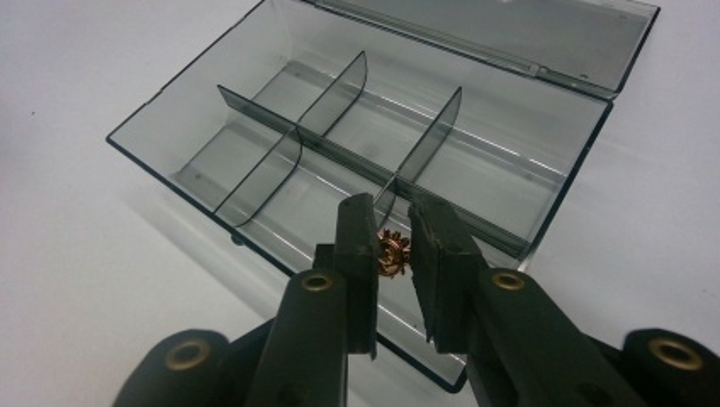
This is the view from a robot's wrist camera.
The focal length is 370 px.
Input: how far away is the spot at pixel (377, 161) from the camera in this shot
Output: 19.4 cm
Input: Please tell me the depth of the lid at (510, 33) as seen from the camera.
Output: 22.7 cm
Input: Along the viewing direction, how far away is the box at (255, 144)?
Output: 21.2 cm
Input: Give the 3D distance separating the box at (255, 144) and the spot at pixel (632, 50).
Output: 22.1 cm
